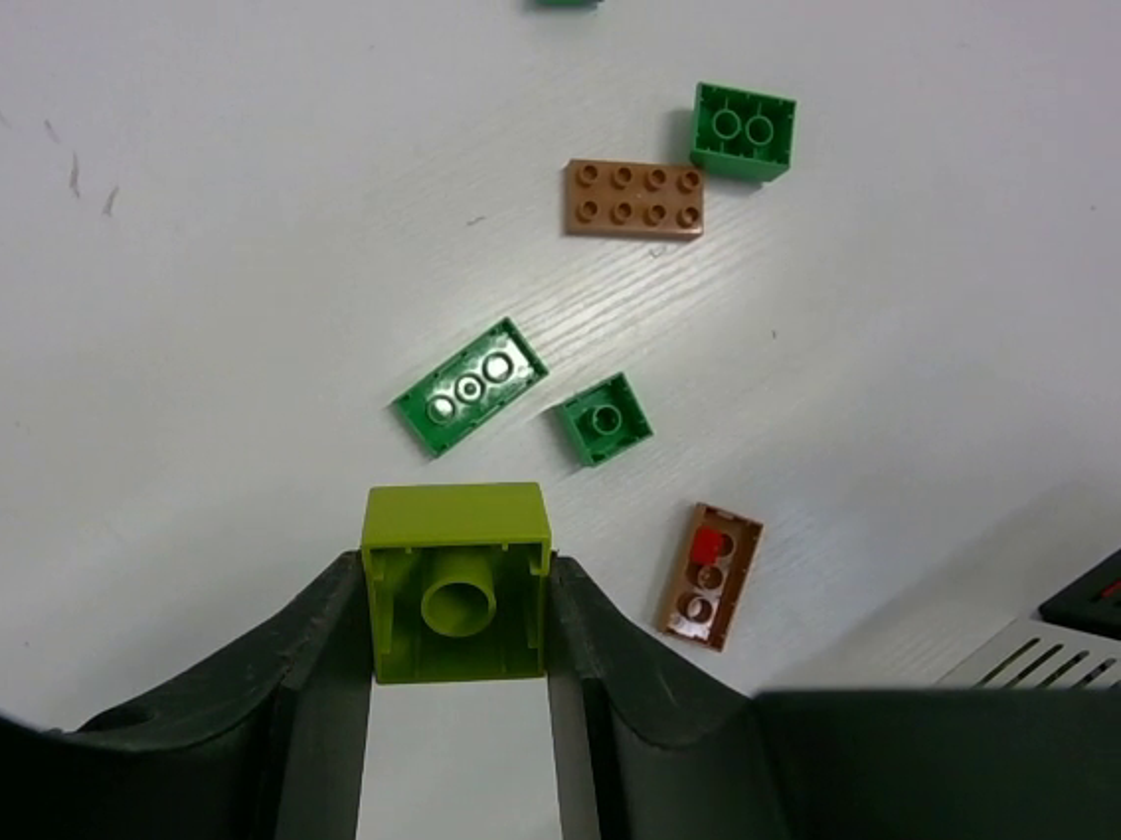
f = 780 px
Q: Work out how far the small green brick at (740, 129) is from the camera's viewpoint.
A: 349 millimeters
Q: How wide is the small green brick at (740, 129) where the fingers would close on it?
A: 46 millimeters
